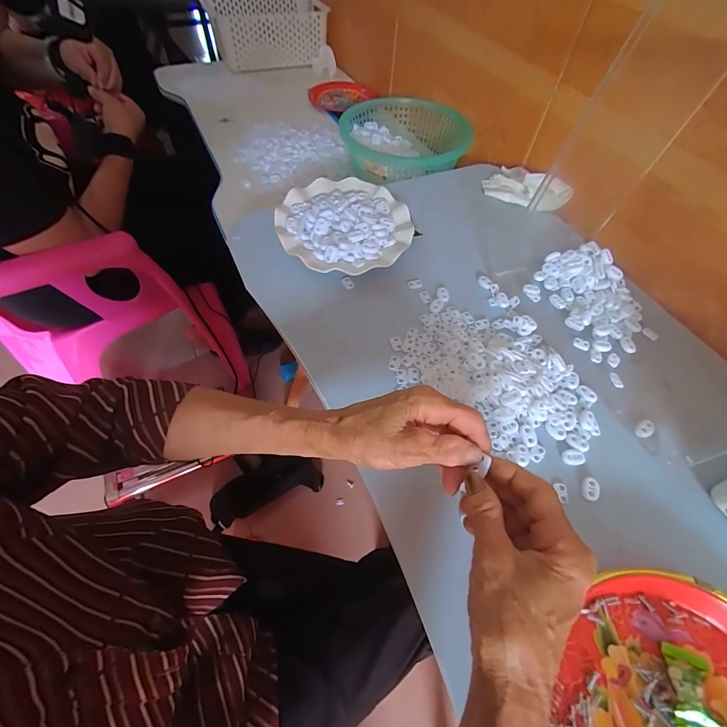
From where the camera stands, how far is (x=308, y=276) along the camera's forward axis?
0.455 metres

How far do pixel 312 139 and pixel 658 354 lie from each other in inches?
29.35

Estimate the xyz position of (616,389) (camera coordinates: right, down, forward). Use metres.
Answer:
(0.281, 0.029, 0.385)

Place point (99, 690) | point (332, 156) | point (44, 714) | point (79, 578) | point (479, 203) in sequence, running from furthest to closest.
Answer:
point (332, 156) > point (479, 203) > point (79, 578) > point (99, 690) > point (44, 714)

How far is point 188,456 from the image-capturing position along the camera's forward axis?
0.308 m

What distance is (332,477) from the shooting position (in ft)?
3.394

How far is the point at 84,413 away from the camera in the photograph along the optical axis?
11.15 inches

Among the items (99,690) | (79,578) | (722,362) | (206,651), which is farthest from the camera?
(722,362)

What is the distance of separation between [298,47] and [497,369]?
1146mm

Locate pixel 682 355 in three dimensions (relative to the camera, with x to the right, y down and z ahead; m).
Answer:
(0.389, -0.010, 0.422)

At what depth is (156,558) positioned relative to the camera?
366 mm

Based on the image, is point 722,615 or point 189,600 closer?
point 722,615

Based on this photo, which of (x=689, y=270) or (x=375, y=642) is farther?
(x=689, y=270)

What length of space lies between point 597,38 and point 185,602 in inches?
32.07

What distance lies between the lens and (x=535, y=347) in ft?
1.363

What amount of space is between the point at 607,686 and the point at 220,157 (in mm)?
1143

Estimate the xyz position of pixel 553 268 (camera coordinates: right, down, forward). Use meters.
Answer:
(0.258, -0.128, 0.473)

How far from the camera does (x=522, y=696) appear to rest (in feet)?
0.564

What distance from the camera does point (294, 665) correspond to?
362mm

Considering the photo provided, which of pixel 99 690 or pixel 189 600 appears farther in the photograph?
pixel 189 600

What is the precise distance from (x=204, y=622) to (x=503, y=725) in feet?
1.051

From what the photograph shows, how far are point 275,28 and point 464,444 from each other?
1.298m

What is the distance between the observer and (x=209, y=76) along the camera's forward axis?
0.913 metres
